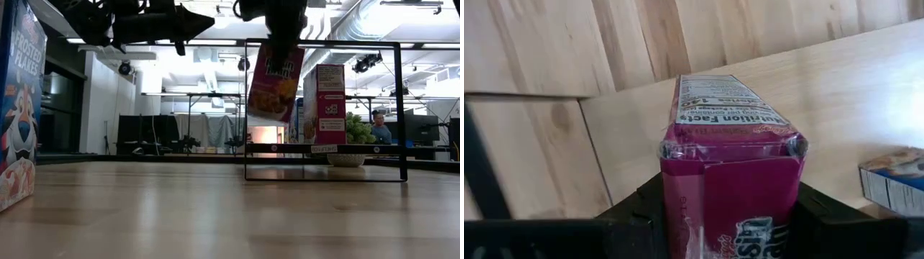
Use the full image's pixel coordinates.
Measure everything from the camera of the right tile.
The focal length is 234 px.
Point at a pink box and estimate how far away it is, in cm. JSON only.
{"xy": [731, 165], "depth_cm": 6.1}
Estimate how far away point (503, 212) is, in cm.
26.0
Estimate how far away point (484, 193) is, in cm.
25.5
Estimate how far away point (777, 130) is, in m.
0.07
